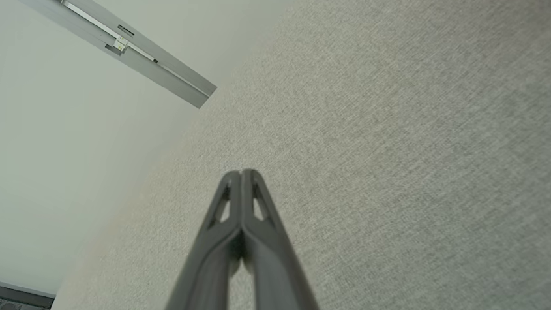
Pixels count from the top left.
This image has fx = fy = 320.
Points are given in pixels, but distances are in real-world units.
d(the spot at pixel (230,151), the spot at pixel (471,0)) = 8.2 in
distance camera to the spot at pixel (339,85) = 9.5 in
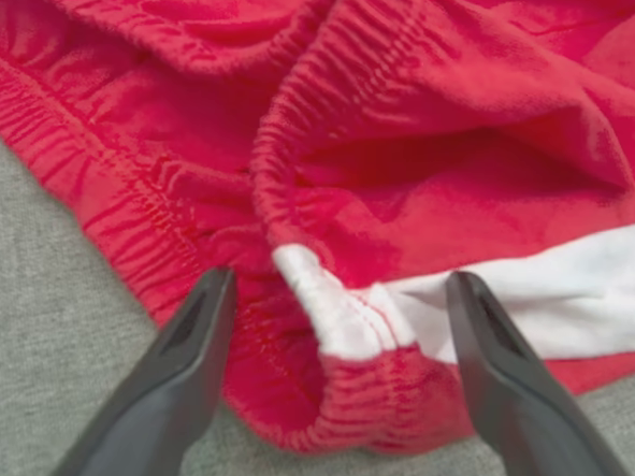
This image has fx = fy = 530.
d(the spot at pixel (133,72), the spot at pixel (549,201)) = 4.1 in
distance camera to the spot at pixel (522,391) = 2.9 in
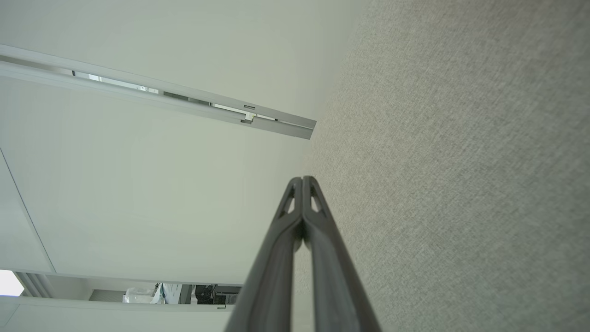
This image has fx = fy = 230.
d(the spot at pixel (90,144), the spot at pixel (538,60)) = 40.0 in
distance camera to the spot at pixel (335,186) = 11.3 in
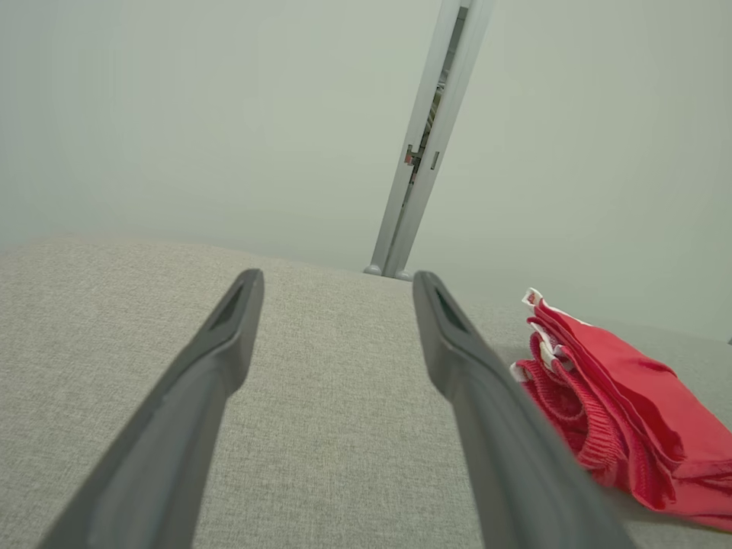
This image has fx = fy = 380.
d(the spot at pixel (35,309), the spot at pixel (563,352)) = 16.7 in
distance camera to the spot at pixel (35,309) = 10.8 in
